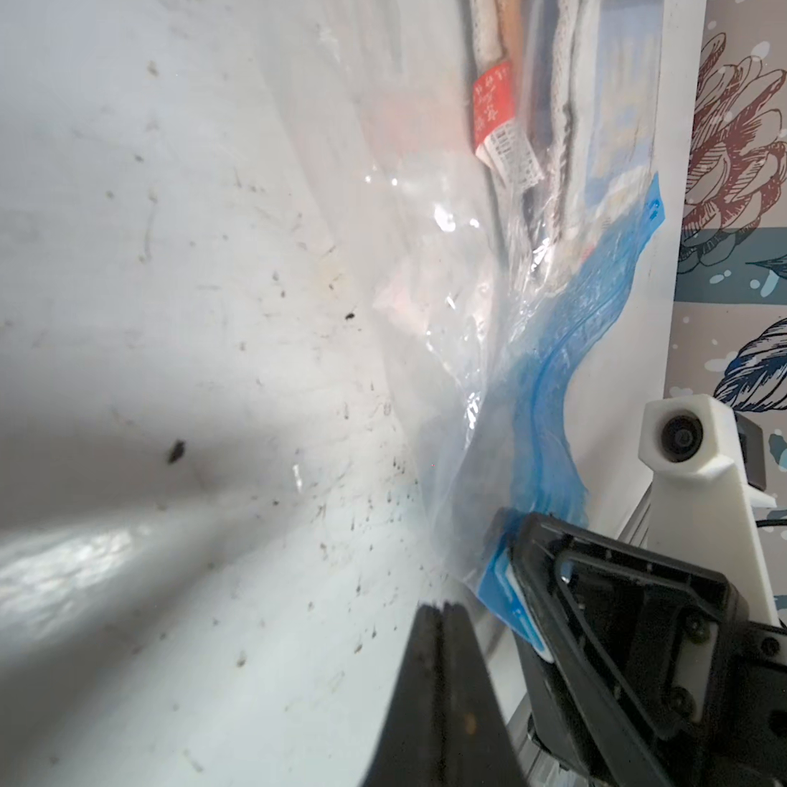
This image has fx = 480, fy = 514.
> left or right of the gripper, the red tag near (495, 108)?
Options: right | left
right
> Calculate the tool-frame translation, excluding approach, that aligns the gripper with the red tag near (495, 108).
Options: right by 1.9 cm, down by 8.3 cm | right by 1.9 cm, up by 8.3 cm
right by 1.9 cm, up by 8.3 cm
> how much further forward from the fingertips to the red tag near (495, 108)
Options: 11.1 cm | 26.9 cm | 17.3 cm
11.1 cm
